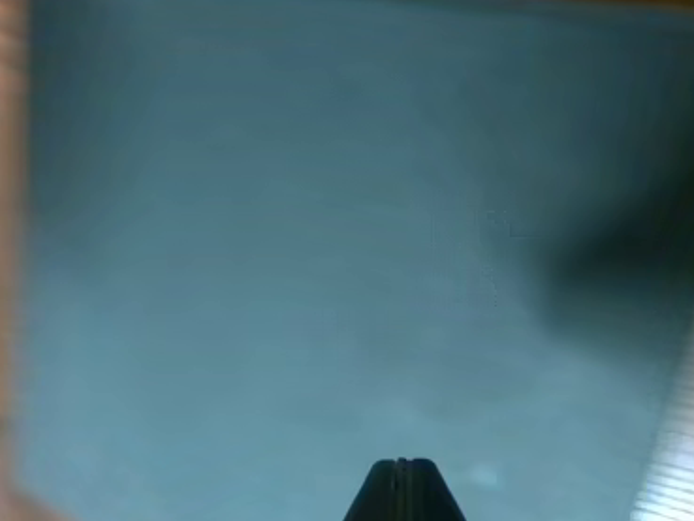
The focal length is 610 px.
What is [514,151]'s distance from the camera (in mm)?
136

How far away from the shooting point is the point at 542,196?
13.4 centimetres

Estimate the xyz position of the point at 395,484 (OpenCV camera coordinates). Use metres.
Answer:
(0.007, 0.030, 0.080)

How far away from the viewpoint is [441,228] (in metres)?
0.146

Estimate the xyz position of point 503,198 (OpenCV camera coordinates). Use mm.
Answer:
(36, -14, 138)

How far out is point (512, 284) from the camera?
0.139 m

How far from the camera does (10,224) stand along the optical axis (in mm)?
342

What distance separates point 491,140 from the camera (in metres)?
0.138

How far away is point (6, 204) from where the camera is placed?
0.341m

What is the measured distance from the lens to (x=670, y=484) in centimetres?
19.1

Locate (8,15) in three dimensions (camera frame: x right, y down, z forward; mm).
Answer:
(-165, -120, 319)

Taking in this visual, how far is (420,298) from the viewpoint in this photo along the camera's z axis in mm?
150
